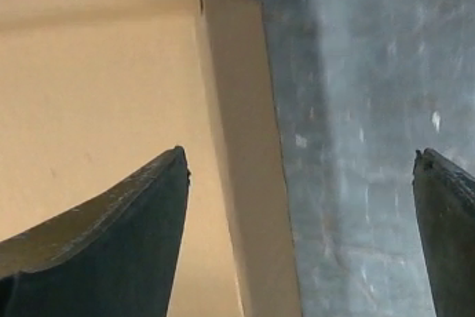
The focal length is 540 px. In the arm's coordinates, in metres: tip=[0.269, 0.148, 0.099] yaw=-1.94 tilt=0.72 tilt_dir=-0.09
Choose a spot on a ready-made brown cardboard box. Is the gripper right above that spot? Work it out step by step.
Ready-made brown cardboard box: at (47, 48)
Going straight down, the gripper lands at: (345, 101)
Gap right in the picture ≈ -0.144 m
Gap up in the picture ≈ 0.019 m
Picture right, in the arm's axes = (cos(yaw), sin(yaw)) = (cos(-1.94), sin(-1.94)) = (-0.361, -0.933)
Picture up, in the arm's axes = (-sin(yaw), cos(yaw)) = (0.933, -0.361)
Move = gap right × picture right + gap up × picture up = -0.144 × (-0.361, -0.933) + 0.019 × (0.933, -0.361) = (0.070, 0.127) m
New position = tip + move = (0.269, 0.148) + (0.070, 0.127) = (0.339, 0.275) m
Distance to move = √(0.070² + 0.127²) = 0.145 m
Lined up (within 0.02 m)? 0.145 ≥ 0.02, so no
